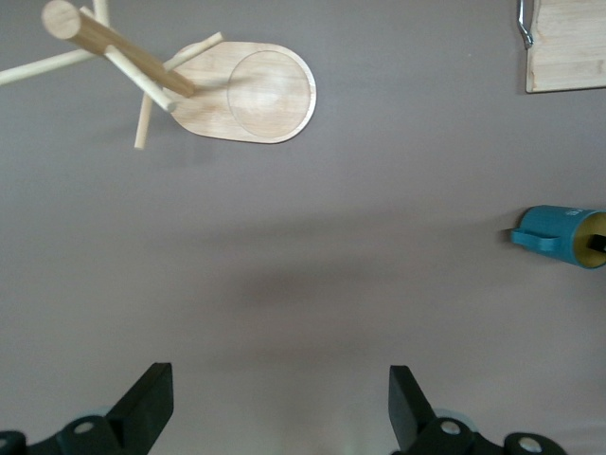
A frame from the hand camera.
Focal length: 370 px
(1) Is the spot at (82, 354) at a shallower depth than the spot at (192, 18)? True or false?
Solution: False.
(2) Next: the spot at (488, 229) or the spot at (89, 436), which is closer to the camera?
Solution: The spot at (89, 436).
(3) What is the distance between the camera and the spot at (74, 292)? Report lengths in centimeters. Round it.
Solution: 59cm.
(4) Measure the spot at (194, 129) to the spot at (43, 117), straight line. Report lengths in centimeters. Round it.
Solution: 22cm.
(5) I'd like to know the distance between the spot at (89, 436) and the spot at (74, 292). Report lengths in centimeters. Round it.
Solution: 59cm.
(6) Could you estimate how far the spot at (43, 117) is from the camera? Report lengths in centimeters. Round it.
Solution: 53cm.
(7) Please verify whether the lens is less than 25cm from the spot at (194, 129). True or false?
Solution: False.
